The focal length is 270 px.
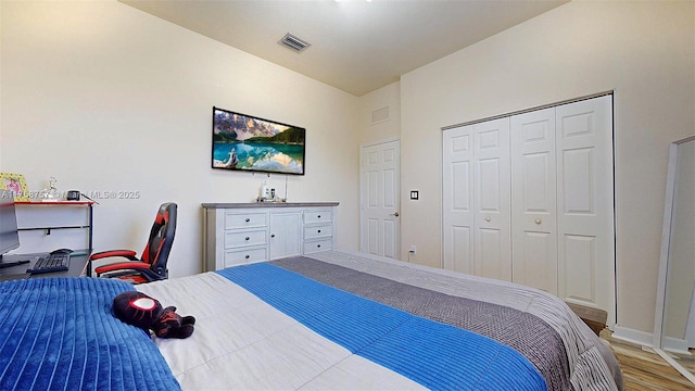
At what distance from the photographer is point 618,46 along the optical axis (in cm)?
224

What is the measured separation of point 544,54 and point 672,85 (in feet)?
3.17

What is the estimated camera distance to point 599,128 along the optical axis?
7.65ft

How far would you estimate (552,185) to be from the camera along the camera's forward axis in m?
2.56

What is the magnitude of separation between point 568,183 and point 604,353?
1.82 m

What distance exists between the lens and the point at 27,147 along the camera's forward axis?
2.10 meters

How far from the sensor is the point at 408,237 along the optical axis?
374cm

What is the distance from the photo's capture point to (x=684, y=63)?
199 cm

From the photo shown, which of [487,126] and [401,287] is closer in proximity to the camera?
[401,287]

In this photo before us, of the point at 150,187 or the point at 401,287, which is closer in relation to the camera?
the point at 401,287

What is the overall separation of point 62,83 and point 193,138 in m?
1.03

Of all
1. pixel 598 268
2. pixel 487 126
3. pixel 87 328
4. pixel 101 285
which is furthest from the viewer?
pixel 487 126

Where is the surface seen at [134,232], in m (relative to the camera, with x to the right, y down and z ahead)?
(-2.03, 0.36, 2.54)

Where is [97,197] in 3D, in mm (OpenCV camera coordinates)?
(-2213, 14, 2357)

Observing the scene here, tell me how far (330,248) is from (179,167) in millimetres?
1993

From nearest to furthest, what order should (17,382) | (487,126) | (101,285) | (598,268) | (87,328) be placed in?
(17,382)
(87,328)
(101,285)
(598,268)
(487,126)

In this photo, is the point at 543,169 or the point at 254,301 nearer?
the point at 254,301

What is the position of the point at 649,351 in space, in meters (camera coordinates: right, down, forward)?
(2.25, 1.16, 1.98)

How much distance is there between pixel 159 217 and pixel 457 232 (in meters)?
3.06

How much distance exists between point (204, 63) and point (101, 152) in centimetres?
137

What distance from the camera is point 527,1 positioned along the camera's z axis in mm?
2463

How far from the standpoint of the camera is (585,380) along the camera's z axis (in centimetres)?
91

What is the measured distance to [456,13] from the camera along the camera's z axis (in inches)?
102
